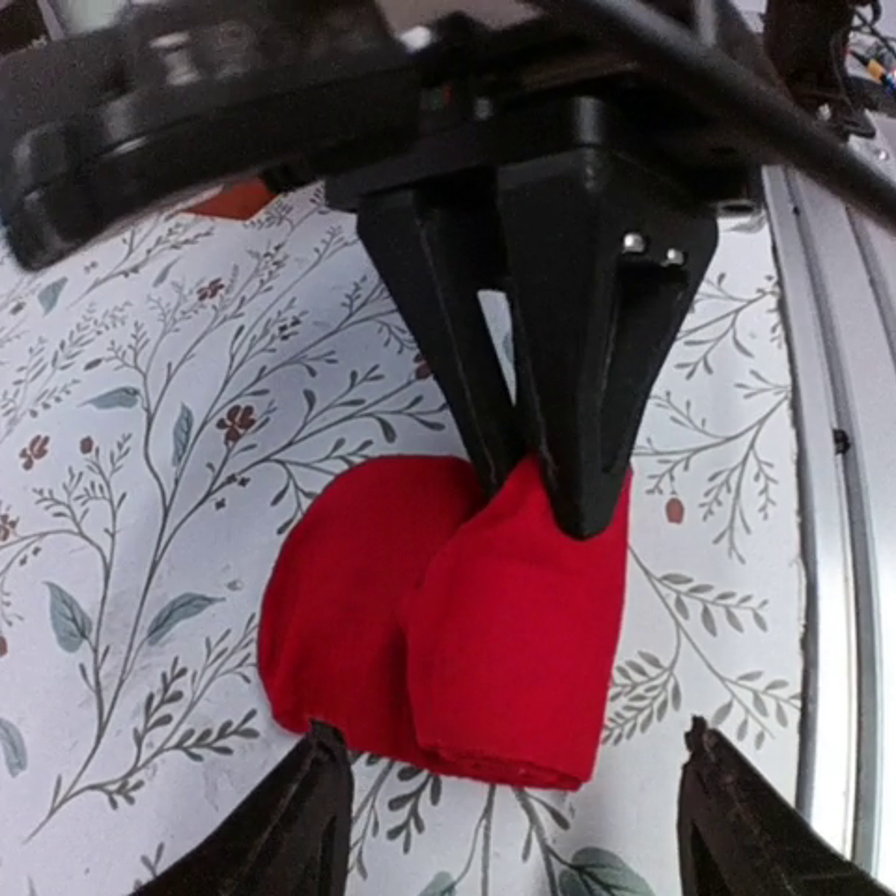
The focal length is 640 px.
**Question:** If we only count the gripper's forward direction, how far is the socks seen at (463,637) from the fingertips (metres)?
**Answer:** 0.028 metres in the pointing direction.

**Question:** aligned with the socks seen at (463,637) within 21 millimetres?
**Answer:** yep

